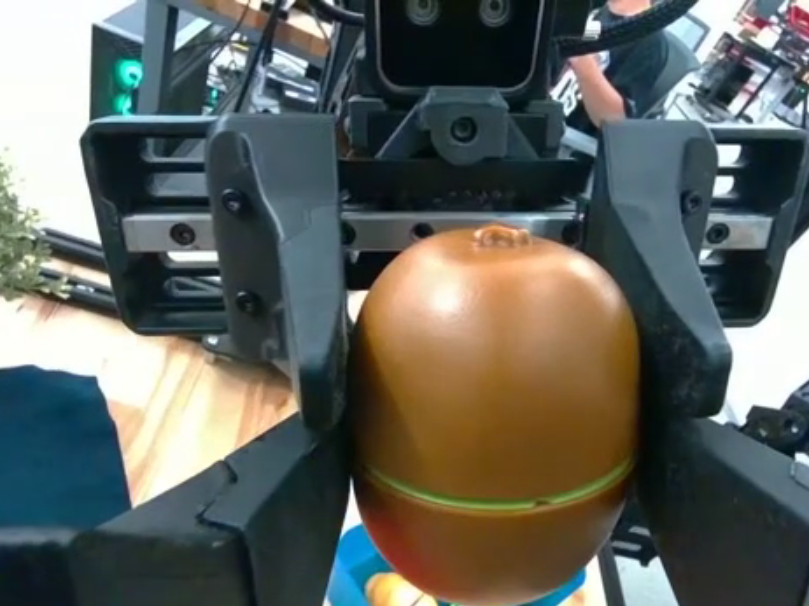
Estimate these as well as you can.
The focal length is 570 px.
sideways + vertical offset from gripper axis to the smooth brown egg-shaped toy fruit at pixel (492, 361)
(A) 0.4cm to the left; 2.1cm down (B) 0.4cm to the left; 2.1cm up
B
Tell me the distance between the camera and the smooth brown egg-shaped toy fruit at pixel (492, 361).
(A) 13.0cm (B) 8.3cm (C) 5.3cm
B
